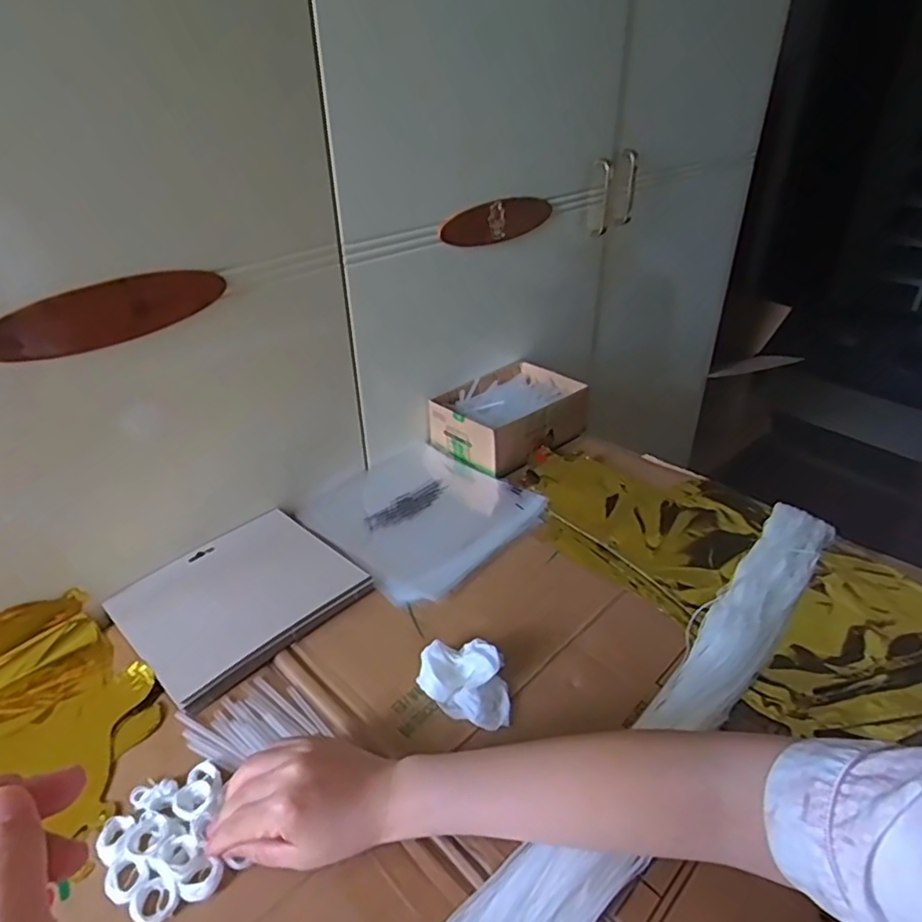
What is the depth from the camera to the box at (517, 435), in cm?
82.6
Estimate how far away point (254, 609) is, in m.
0.576
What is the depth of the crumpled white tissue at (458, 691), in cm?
49.4
